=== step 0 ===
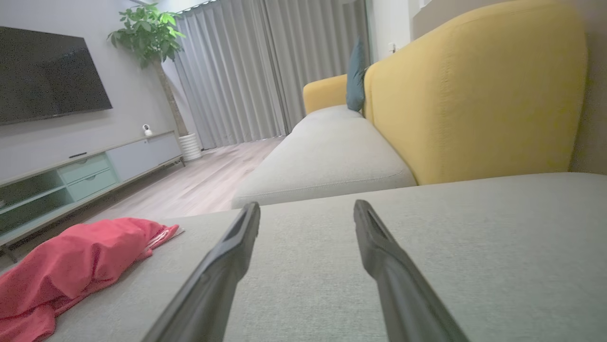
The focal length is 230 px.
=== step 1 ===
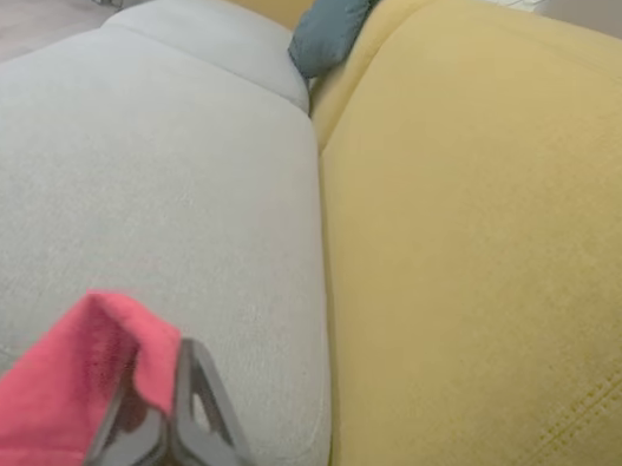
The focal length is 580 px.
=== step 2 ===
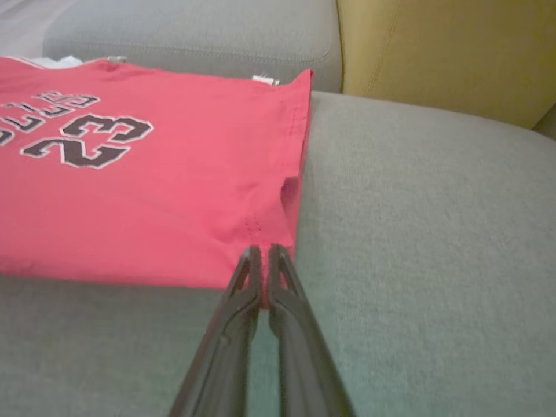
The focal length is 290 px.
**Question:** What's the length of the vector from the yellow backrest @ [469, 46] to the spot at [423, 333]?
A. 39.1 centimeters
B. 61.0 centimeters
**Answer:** A.

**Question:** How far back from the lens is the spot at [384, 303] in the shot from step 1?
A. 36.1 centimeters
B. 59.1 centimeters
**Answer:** B.

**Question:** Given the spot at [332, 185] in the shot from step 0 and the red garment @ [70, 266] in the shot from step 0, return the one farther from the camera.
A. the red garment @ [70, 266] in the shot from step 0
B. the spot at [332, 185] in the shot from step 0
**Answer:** B.

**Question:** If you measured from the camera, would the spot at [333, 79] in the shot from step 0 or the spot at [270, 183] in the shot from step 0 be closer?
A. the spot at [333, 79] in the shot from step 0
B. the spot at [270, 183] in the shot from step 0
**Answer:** B.

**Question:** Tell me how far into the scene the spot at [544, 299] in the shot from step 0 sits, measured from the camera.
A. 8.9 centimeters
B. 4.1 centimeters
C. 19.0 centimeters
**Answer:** C.

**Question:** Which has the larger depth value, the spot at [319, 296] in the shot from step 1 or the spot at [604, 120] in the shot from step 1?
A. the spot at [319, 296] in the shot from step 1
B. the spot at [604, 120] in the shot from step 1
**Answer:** A.

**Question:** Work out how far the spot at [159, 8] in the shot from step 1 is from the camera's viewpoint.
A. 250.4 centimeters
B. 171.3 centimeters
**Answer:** B.

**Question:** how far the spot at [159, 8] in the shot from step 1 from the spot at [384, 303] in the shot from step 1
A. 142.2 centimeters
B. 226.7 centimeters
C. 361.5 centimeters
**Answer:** A.

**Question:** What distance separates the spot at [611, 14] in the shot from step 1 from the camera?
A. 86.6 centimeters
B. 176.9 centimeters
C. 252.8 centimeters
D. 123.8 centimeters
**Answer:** D.

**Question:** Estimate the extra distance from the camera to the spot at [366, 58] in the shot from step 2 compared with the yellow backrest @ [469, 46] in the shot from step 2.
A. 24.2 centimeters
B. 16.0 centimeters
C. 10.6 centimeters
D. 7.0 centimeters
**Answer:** D.

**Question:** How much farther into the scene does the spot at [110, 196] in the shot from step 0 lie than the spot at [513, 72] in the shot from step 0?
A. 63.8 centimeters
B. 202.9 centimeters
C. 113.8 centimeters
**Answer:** B.

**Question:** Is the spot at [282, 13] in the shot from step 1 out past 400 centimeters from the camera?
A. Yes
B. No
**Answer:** B.

